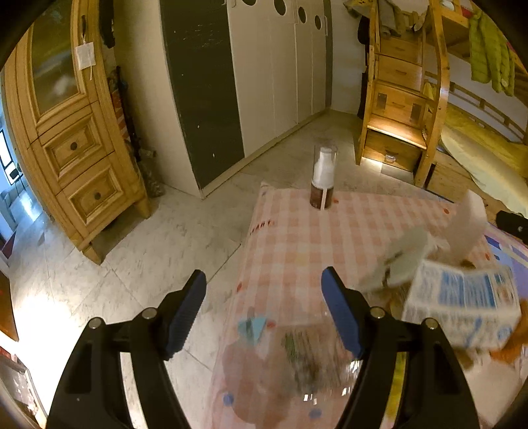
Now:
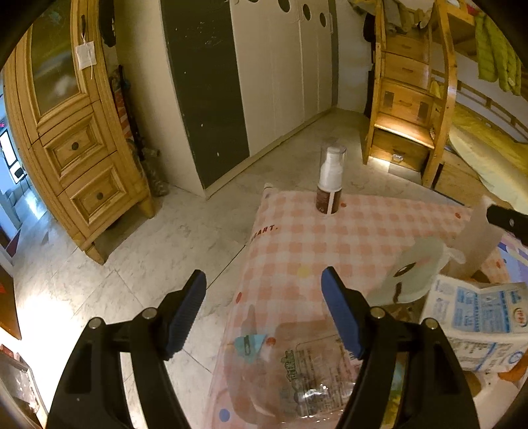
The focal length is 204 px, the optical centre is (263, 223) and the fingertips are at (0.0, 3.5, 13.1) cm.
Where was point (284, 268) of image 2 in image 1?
[282, 259]
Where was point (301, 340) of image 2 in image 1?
[299, 324]
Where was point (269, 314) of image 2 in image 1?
[268, 302]
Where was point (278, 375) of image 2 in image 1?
[278, 357]
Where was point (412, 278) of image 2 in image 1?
[400, 264]
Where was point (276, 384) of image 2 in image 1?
[277, 366]
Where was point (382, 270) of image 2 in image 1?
[372, 259]
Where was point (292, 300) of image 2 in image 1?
[290, 287]
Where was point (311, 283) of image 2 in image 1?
[308, 272]
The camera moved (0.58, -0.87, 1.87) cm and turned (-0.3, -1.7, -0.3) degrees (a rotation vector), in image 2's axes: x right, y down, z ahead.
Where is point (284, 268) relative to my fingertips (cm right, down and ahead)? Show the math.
In image 1: (282, 259)
Lens distortion: too large to triangulate
Depth ≈ 22.2 cm
Right of the camera ≈ 2.4 cm
Down from the camera ≈ 5.1 cm
From the fingertips = (right, down, depth) - fingertips = (2.4, 5.1, 22.2) - (0.0, 3.5, 13.1) = (2.4, 1.6, 9.1) cm
Is that point where the fingertips would close? no
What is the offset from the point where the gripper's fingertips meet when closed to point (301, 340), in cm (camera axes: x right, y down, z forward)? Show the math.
In image 1: (299, 324)
Lens distortion: too large to triangulate
Depth ≈ 16.3 cm
Right of the camera ≈ 3.5 cm
Down from the camera ≈ 10.8 cm
From the fingertips = (right, down, depth) - fingertips = (3.5, 10.8, 16.3) - (0.0, 3.5, 13.1) = (3.5, 7.3, 3.2) cm
Is that point where the fingertips would close? no
